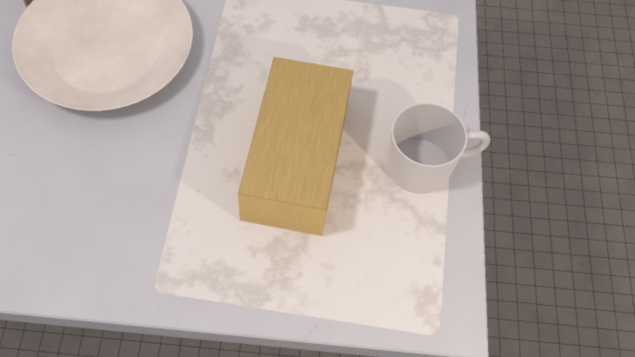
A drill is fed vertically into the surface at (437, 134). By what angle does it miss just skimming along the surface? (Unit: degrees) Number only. 4
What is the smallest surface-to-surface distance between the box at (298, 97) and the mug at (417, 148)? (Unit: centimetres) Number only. 5.5
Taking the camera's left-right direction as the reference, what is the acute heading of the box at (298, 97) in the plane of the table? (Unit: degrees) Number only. 80
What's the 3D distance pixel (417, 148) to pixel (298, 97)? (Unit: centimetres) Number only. 16.1
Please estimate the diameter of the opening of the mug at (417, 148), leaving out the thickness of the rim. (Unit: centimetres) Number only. 8.0
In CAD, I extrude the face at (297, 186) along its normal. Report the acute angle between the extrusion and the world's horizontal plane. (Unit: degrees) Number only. 90
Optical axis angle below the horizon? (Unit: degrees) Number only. 61
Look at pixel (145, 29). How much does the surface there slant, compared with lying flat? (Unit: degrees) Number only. 0
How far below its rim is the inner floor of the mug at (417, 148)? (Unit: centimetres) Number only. 6.9
